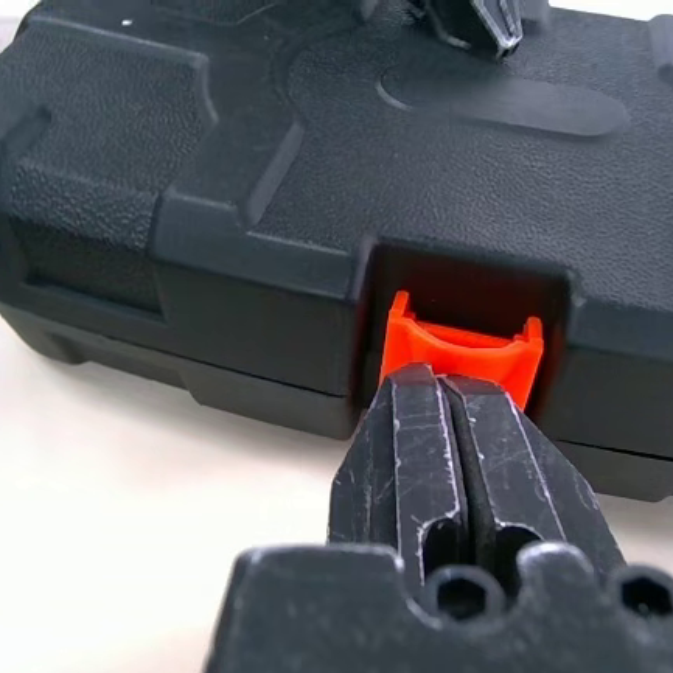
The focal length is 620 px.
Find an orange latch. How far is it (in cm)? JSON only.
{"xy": [462, 347], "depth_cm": 10.6}
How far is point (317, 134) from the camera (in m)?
0.13
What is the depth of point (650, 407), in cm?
11.4
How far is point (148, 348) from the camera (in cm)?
13.4
